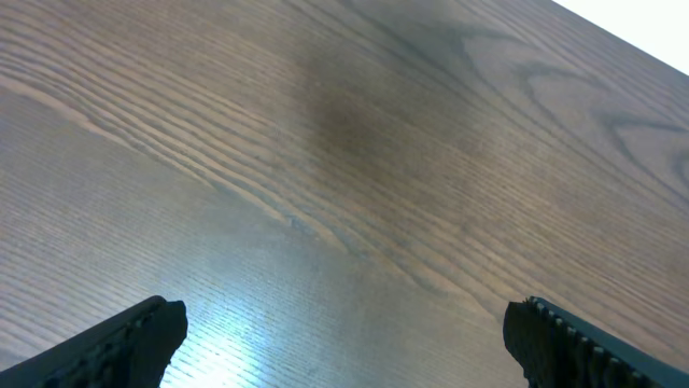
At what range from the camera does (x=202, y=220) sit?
12.44 inches

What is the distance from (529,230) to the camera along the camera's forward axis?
1.166ft

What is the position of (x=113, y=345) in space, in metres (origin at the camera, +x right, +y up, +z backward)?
(-0.048, -0.031, -0.071)

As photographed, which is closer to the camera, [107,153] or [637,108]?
[107,153]

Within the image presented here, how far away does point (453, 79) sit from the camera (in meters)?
0.364

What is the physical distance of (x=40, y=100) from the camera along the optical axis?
310 mm

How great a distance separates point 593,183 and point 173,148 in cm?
42.7

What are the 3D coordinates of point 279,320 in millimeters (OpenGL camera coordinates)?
(-61, -113, -314)

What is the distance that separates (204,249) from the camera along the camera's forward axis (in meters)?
0.313

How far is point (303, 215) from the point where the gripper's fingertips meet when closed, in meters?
0.237

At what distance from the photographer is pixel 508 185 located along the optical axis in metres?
0.358

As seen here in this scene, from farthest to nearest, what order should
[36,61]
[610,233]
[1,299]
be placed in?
[610,233] > [36,61] > [1,299]

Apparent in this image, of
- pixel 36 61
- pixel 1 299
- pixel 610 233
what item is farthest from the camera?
pixel 610 233

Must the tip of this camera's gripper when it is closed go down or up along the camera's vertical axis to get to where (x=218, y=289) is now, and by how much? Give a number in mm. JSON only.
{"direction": "down", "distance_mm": 51}

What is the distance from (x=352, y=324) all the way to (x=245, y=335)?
0.096m

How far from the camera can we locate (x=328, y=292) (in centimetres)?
32.3

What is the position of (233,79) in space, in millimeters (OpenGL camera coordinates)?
(-109, 111, -334)

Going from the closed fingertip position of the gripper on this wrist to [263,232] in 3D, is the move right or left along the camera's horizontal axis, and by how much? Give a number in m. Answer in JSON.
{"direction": "left", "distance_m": 0.076}

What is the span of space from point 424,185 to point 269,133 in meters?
0.159

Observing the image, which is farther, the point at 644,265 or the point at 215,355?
the point at 644,265

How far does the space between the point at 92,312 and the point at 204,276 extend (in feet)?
0.315

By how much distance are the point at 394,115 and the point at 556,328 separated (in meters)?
0.293

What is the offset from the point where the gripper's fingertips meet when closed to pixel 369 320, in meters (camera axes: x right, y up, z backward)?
(0.022, -0.083, -0.229)

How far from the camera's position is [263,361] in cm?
30.9

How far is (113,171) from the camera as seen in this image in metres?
0.311

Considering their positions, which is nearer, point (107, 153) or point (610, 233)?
point (107, 153)

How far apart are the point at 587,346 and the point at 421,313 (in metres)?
0.275
